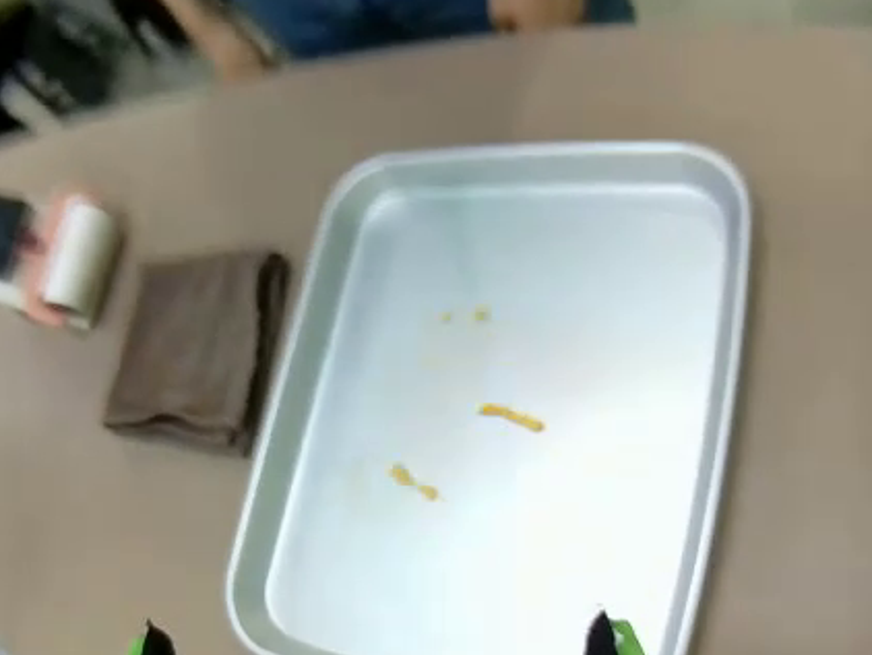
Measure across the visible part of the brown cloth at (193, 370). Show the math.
Physical size ≈ 16.1 cm
Edge pixels: (177, 440), (220, 254)
Apparent size = sqrt((220 - 177)^2 + (440 - 254)^2) = 191 px
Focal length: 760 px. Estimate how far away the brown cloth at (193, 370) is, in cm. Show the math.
Depth = focal length * physical size / apparent size = 760 * 16.1 / 191 = 64.1 cm
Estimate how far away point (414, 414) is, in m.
0.489
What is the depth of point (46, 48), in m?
2.231
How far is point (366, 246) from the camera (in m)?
0.546
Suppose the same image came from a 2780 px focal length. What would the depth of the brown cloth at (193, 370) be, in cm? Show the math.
Depth = focal length * physical size / apparent size = 2780 * 16.1 / 191 = 234.3 cm
